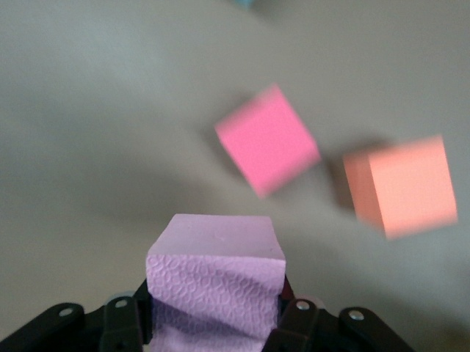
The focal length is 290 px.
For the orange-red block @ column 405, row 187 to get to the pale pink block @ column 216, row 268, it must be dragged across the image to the left.
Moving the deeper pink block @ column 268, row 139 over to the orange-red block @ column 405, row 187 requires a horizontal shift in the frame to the right.
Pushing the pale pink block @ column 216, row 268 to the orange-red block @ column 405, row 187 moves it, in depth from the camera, farther
